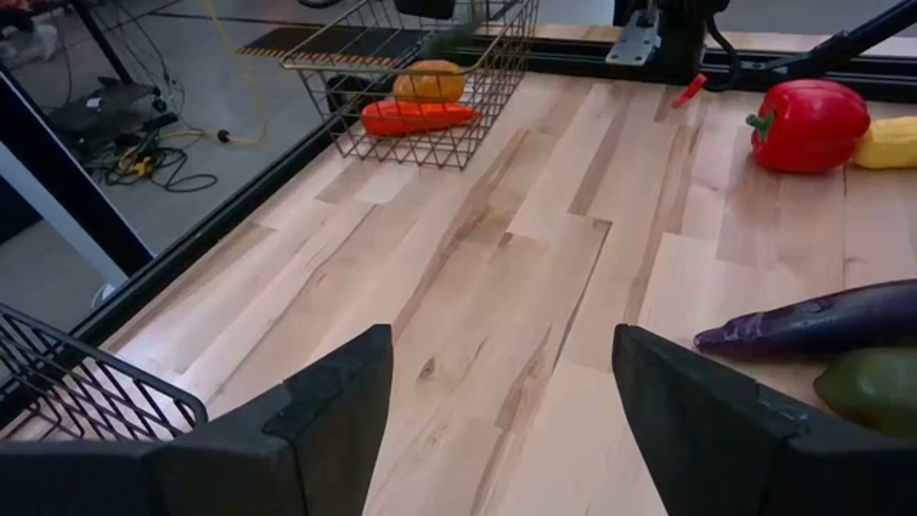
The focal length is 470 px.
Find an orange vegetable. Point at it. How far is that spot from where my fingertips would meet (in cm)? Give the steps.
Where the fingertips would meet: pixel (505, 343), depth ≈ 11.0 cm
Orange vegetable: pixel (393, 116), depth ≈ 55.1 cm
Forward = object depth - fingertip depth = 55.1 - 11.0 = 44.1 cm
Right of the fingertips ≈ -9.2 cm
Down from the fingertips ≈ -19.2 cm
Distance = √(forward² + right² + down²) = √(44.1² + (-9.2)² + (-19.2)²) = 49.0 cm
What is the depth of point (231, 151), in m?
2.364
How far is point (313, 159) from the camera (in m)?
0.559
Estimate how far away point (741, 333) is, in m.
0.302
